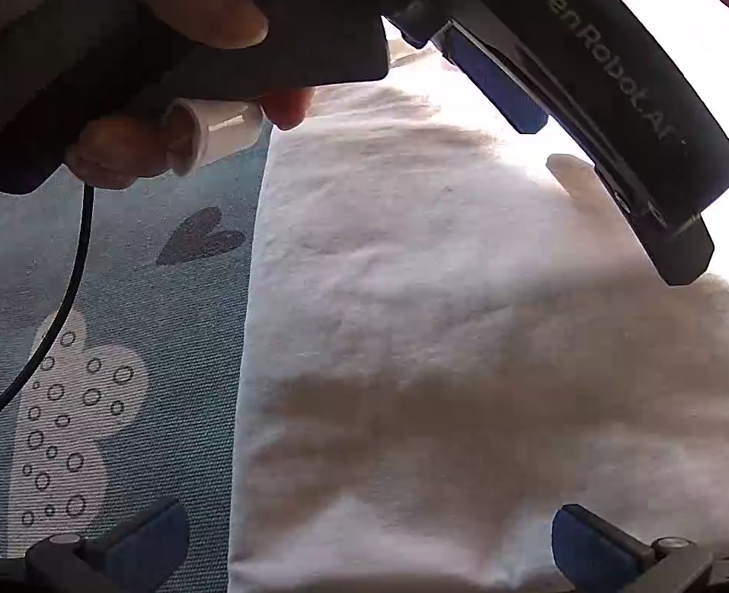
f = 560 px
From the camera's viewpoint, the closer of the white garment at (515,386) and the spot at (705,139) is the spot at (705,139).
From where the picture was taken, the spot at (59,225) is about 28.7 cm away.
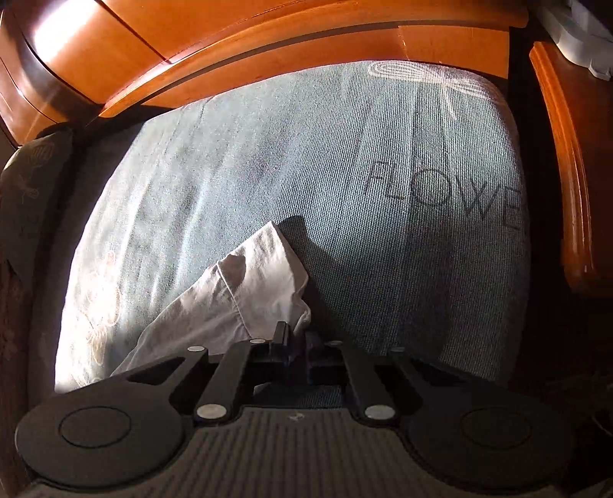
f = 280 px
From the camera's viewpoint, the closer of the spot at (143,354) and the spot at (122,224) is the spot at (143,354).
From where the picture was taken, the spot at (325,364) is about 9.2 cm away.
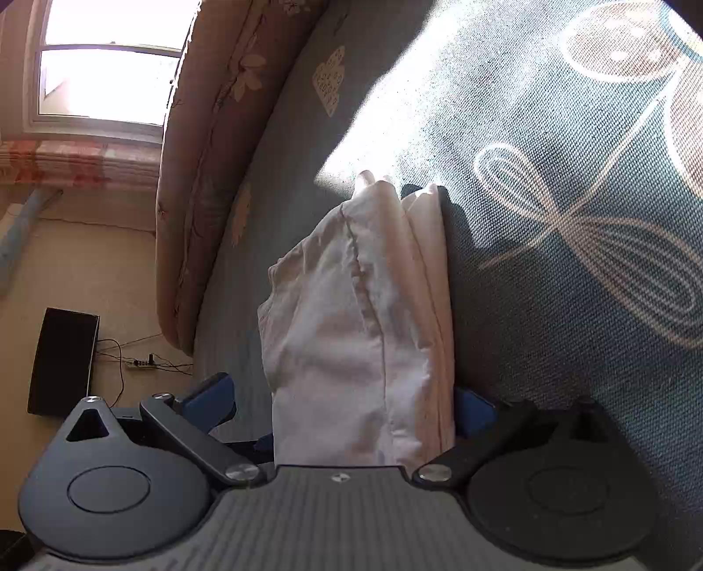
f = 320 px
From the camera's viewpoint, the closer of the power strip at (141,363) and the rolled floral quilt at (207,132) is the rolled floral quilt.
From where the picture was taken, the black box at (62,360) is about 142.0 cm away.
